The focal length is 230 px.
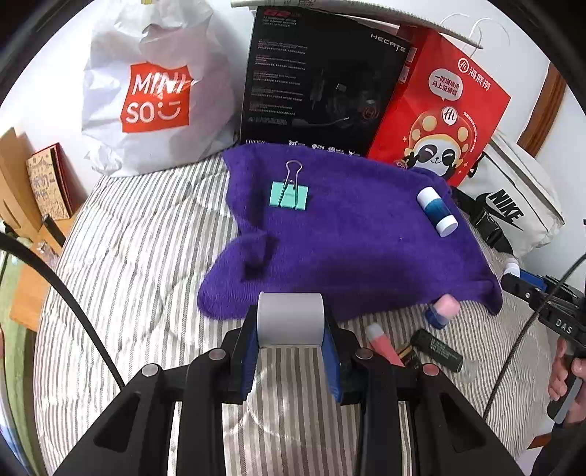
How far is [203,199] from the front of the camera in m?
0.25

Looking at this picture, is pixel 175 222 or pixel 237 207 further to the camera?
pixel 175 222

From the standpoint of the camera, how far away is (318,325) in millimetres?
101

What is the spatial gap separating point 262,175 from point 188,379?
24.1cm

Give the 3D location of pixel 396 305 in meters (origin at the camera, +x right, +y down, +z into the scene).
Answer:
(0.104, 0.049, 0.196)

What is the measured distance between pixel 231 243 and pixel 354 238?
0.14 meters

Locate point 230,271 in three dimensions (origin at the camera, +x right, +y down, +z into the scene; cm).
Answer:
(-4.3, 1.3, 16.1)

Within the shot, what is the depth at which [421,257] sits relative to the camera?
0.25 m

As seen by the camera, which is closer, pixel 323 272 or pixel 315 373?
pixel 315 373

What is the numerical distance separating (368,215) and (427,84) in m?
0.23

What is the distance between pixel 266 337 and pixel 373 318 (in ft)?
0.45

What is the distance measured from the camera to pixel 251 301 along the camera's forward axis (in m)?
0.16

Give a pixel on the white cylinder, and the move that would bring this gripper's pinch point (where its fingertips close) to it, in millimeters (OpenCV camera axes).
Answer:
(290, 319), offset (1, -5, -30)

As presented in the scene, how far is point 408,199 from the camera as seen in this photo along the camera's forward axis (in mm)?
317

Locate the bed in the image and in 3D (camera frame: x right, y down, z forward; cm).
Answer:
(139,256), at (-15.3, 0.3, 19.3)

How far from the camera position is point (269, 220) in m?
0.24

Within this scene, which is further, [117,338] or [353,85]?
[353,85]

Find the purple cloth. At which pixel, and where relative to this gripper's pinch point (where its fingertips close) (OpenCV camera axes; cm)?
(352, 234), offset (7.2, -5.7, 11.8)

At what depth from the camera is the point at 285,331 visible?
0.328 feet

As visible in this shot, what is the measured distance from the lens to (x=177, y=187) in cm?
25.4
